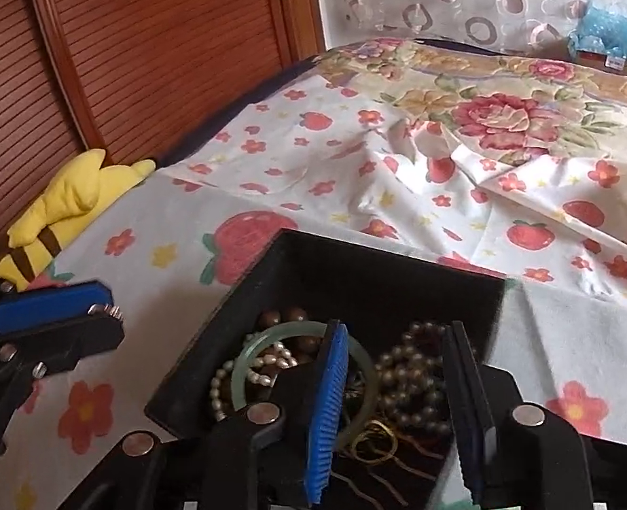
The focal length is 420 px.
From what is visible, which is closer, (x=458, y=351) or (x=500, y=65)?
(x=458, y=351)

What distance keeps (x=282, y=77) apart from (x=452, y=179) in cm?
66.1

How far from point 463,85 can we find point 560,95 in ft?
0.898

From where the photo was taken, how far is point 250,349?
0.678 feet

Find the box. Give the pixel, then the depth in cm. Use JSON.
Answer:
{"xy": [208, 351], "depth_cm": 20.3}

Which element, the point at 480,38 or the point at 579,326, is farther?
the point at 480,38

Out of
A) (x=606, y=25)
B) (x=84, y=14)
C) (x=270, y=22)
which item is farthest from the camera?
(x=606, y=25)

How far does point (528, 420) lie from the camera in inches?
2.74

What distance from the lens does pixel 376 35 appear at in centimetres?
198.3

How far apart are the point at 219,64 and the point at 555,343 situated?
3.617 feet

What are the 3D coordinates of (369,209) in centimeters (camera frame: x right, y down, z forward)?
(8.0, -6.6, 59.8)

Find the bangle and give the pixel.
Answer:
(262,341)

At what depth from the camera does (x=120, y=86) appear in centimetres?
83.7

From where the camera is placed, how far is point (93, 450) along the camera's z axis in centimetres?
22.3

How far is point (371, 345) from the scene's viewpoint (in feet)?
0.755

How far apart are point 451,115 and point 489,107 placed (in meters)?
0.109

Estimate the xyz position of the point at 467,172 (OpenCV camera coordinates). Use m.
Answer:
(0.286, -0.155, 0.734)

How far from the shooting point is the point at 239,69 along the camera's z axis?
1121 mm

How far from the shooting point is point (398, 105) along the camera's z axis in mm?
1008
